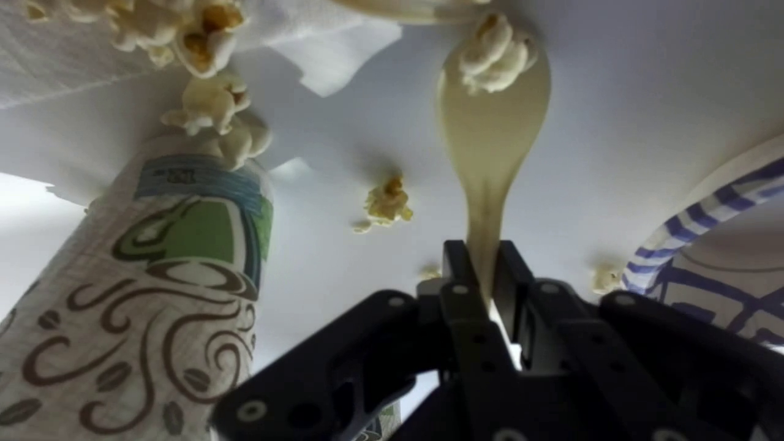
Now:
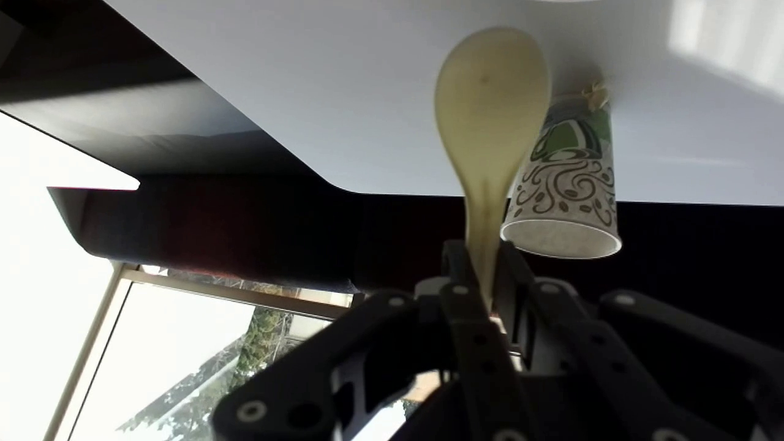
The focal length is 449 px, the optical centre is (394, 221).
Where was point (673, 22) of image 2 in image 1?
hidden
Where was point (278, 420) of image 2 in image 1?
on the gripper
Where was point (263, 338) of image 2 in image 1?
out of view
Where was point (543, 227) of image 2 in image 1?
out of view
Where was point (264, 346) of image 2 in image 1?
out of view
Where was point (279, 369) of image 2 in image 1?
on the gripper
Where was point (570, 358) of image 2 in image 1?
on the gripper
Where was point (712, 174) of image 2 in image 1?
hidden
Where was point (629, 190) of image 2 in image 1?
hidden
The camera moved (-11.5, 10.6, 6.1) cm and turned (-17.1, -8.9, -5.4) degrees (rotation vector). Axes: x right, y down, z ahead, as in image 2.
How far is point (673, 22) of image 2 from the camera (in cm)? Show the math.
Match in image 1: hidden, so can't triangulate
Estimated depth: about 26.9 cm
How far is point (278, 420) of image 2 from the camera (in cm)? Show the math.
Match in image 1: it moves with the camera, so can't triangulate
Estimated depth: about 8.2 cm
